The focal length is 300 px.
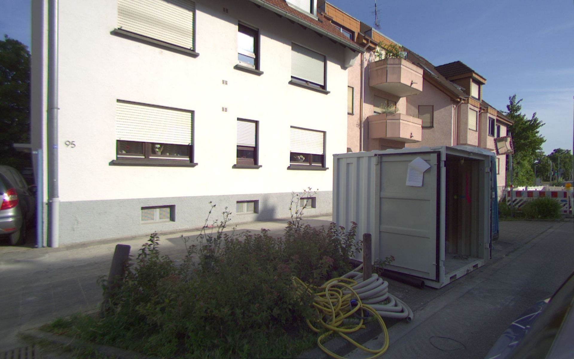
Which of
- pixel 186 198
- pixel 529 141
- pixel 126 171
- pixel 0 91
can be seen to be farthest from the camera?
pixel 529 141

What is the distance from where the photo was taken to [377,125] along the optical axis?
15744mm

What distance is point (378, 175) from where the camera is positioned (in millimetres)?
4585

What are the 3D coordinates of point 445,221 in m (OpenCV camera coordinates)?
(3.19, 0.86, 5.83)

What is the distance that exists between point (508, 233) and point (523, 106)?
3037cm

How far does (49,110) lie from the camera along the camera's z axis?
575cm

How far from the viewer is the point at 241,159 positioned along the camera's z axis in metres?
8.76

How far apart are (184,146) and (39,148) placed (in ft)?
10.1

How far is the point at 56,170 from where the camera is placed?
18.6 ft

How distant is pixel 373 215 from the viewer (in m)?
4.84

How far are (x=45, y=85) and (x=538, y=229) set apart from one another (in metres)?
12.8

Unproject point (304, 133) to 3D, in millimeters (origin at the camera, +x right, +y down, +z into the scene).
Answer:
(754, -1432, 10330)

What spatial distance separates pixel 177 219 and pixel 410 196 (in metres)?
5.50

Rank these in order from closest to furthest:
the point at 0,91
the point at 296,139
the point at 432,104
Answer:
1. the point at 296,139
2. the point at 0,91
3. the point at 432,104

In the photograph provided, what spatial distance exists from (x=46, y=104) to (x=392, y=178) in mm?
6472

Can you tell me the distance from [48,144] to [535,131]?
1497 inches

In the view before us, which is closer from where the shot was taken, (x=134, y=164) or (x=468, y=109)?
(x=134, y=164)

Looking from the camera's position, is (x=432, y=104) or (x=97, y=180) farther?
(x=432, y=104)

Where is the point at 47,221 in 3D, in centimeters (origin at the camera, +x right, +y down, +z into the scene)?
(-456, 84, 575)

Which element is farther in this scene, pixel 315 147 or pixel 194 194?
pixel 315 147

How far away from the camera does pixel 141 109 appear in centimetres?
692

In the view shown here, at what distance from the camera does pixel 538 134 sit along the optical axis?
30242mm

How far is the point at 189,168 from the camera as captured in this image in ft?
24.9
